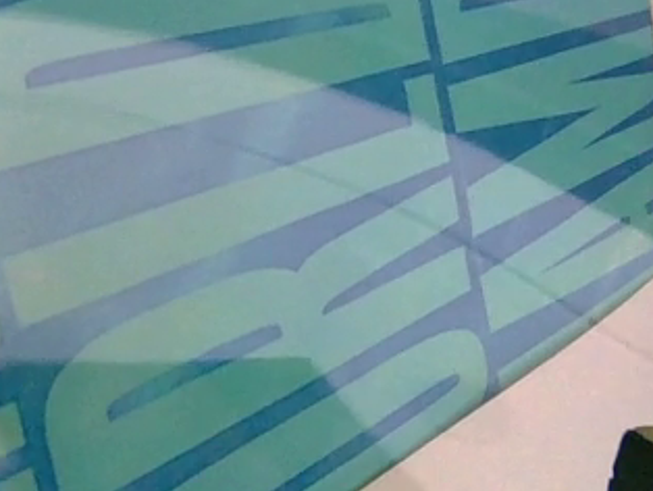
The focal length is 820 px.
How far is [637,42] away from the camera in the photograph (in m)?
0.249

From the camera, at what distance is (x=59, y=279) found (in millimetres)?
116

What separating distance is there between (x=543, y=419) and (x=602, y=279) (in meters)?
0.044

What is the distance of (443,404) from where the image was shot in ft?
0.603

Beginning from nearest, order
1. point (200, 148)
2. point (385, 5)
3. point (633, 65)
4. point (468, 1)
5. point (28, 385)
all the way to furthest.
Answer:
point (28, 385), point (200, 148), point (385, 5), point (468, 1), point (633, 65)

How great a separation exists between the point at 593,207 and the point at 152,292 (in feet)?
0.466

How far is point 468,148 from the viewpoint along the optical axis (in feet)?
0.622

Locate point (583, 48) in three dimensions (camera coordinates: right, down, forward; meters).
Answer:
(0.068, -0.053, 0.227)

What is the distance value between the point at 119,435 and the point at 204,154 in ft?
0.154

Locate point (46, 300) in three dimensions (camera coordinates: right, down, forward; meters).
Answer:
(-0.040, 0.008, 0.115)

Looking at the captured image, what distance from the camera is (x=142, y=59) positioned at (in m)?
0.126

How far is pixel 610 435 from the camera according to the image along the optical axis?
236 millimetres

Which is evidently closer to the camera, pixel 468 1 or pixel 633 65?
pixel 468 1

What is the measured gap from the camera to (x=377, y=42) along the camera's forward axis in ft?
0.546

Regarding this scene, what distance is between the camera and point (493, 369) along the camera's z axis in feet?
0.646

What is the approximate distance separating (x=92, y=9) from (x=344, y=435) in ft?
0.301

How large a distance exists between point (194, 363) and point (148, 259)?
0.020m

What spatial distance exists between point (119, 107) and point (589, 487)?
0.545 ft

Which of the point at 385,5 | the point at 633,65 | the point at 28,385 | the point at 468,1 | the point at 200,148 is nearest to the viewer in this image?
the point at 28,385

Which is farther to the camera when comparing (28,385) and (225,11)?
(225,11)

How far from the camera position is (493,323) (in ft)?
0.646

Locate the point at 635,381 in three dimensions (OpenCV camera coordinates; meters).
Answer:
(0.084, 0.037, 0.247)

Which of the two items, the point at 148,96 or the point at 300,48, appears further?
the point at 300,48
